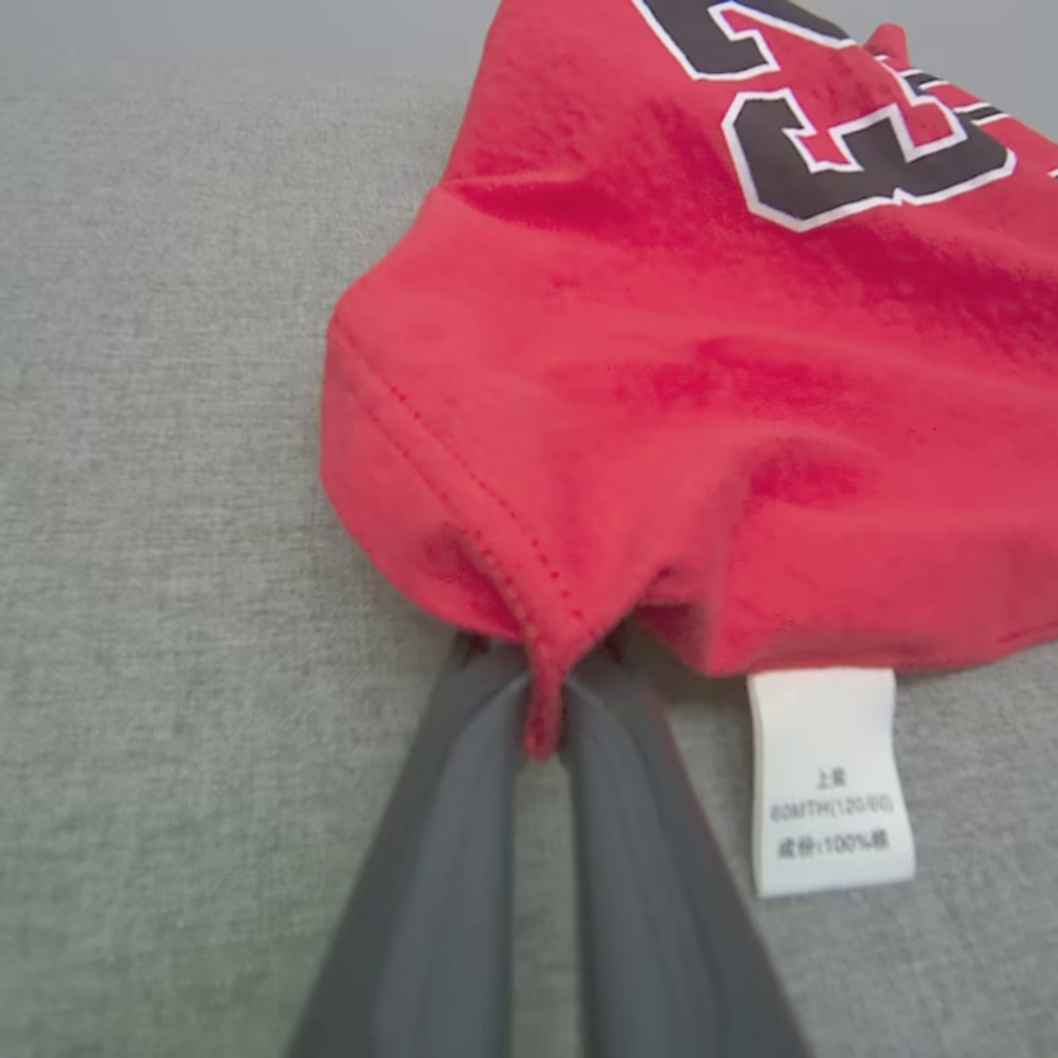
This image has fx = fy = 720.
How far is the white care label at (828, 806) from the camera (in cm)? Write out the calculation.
Real size: about 3.2 cm
Edge pixels: (814, 670), (837, 889)
Apparent size = sqrt((837 - 814)^2 + (889 - 670)^2) = 220 px
Depth = focal length * real size / apparent size = 720 * 3.2 / 220 = 10.5 cm
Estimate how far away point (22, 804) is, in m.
0.093
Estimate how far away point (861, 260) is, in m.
0.179
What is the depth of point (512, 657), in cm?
8.2
